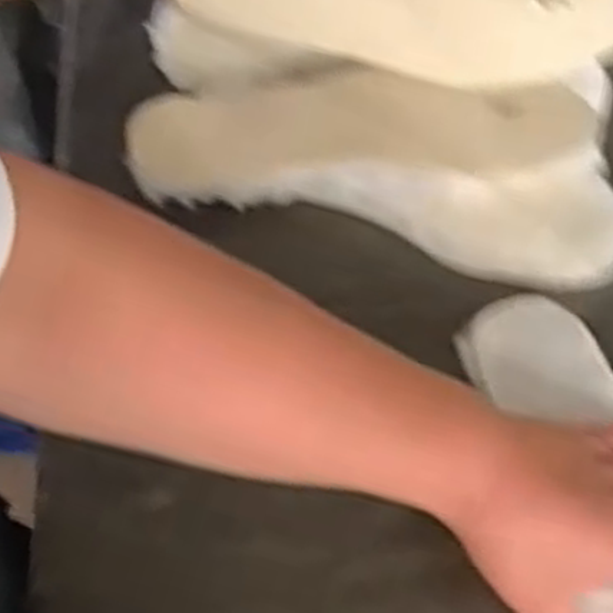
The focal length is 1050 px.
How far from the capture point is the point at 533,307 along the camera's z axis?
1.952ft

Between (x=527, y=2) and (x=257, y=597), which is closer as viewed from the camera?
(x=257, y=597)

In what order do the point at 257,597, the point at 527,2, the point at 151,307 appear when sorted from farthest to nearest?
the point at 527,2, the point at 257,597, the point at 151,307

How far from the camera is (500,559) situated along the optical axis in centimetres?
45.9

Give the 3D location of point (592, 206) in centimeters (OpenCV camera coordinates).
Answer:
(16.8, -5.8, 60.8)

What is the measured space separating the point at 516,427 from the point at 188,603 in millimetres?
191

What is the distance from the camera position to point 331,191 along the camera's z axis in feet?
2.093

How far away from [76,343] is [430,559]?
23.4cm

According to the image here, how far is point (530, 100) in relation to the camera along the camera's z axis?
64.0 cm

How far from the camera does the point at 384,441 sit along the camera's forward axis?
17.65 inches

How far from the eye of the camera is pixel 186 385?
423mm

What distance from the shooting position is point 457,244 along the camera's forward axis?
0.622m

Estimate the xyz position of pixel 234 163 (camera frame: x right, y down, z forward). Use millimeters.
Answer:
(-43, -84, 618)

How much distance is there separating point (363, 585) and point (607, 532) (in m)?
0.134

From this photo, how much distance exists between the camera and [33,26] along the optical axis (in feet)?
2.717

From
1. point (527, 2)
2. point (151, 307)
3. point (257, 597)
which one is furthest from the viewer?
point (527, 2)

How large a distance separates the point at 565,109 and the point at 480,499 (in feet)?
0.945

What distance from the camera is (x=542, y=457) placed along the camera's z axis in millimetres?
461

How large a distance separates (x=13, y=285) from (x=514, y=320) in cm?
30.4

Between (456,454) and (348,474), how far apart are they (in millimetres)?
47

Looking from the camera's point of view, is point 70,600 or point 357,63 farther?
point 357,63

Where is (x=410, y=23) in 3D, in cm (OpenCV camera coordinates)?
(6.3, -17.1, 62.5)
